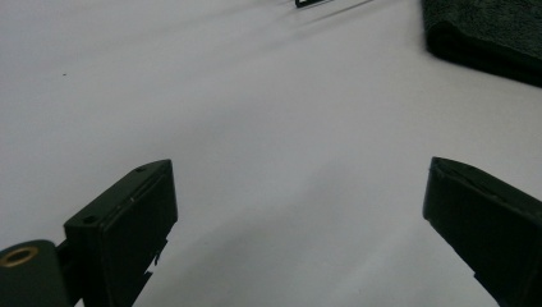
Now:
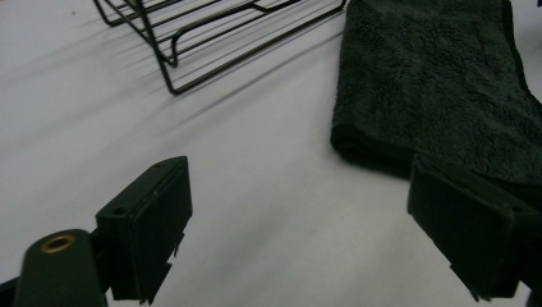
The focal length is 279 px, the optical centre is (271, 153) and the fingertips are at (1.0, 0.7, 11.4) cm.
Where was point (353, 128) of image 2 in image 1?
[449, 24]
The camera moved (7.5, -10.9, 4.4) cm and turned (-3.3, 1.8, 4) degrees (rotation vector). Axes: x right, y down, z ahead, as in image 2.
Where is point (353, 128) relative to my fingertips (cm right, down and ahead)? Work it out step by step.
Match in image 1: (449, 24)
Lens distortion: small
Without the rotation = (449, 24) rotated by (3.3, -1.8, -4) degrees = (432, -5)
Disparity in y = -5 - 128 = -133 px
Pixels from centre = -5 - 153 = -158 px
Depth = (focal length × move down - pixels from centre × move ahead) / disparity = (279 × (-10.9) - (-158) × 4.4) / (-133) = (-3041.1 - (-695.2)) / (-133) = -2345.9 / (-133) = 17.6 cm
Right of the camera = (x - centre x) × depth / focal length = (353 - 271) × 17.6 / 279 = 5.2 cm
Down from the camera = (y - centre y) × depth / focal length = (128 - 153) × 17.6 / 279 = -1.6 cm
From the fingertips = (right, down, depth) - fingertips = (5.2, -1.6, 17.6) - (1.0, 0.7, 11.4) = (4.2, -2.3, 6.2) cm
Between the fingers? no
